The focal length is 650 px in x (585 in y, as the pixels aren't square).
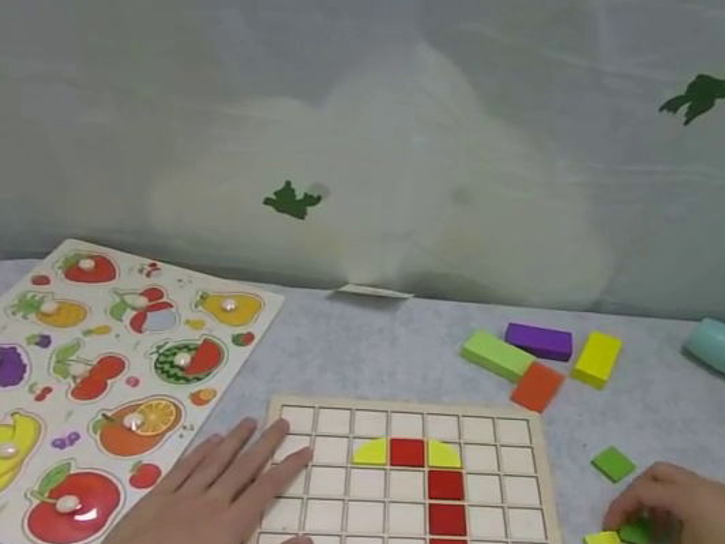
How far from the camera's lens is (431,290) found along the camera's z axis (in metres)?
0.681

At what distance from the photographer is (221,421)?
50.6 centimetres

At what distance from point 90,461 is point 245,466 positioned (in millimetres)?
110

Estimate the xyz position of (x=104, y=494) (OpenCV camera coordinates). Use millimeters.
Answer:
(-177, 170, 450)

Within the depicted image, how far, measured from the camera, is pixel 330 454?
1.597 feet

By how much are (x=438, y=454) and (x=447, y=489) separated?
0.109 ft

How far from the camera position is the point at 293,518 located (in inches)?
17.56

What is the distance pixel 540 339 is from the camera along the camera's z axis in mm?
587

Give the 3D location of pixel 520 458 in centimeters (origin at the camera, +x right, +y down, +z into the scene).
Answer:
(12.4, 16.3, 49.2)

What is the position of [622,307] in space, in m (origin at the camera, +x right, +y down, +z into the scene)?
(0.274, 0.041, 0.668)

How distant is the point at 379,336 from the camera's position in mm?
593

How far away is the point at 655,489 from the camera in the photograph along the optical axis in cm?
41.7

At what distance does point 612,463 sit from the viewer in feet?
1.619

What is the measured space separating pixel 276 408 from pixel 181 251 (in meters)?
0.247

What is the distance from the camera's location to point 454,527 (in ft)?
1.444

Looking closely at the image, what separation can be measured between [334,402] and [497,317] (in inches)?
7.60

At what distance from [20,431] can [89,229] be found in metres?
0.252

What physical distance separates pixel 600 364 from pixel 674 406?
75mm
